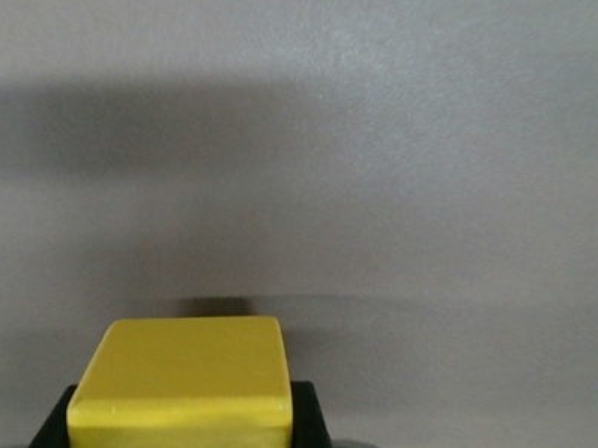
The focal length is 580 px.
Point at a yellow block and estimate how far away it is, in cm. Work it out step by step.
Position in the image: (179, 430)
Edges: (68, 436), (292, 436)
Size in pixels = 292 - 68 = 224 px
Actual size ≈ 4.9 cm
Depth = focal length × actual size / size in pixels = 580 × 4.9 / 224 = 12.7 cm
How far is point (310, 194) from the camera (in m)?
0.181
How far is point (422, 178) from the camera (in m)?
0.179
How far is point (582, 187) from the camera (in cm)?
17.8
